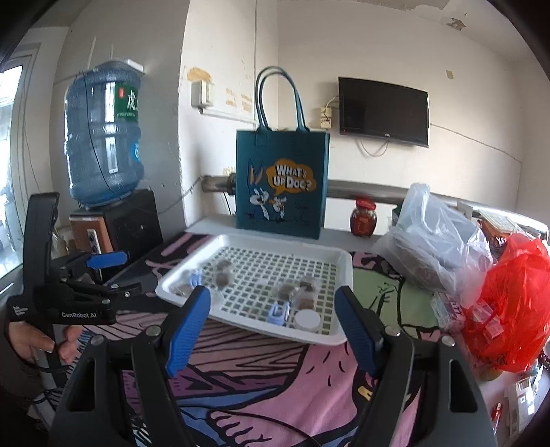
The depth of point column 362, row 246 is 0.533 m.
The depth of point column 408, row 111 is 1.146 m.
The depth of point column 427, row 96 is 1.030 m.
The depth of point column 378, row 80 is 1.176 m.
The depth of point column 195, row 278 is 0.347 m.
